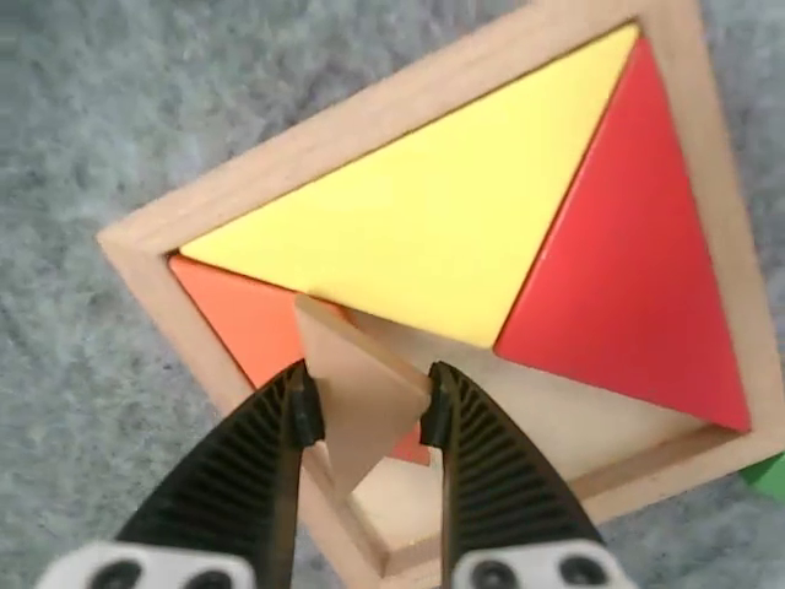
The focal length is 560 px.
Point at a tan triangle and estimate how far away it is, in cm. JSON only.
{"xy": [355, 355], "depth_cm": 11.2}
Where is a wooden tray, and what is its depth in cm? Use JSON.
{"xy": [406, 92], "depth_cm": 10.7}
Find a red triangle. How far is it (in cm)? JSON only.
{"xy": [626, 281], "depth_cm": 12.5}
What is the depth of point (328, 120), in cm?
10.8
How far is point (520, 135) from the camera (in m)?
0.112
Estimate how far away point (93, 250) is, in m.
0.126
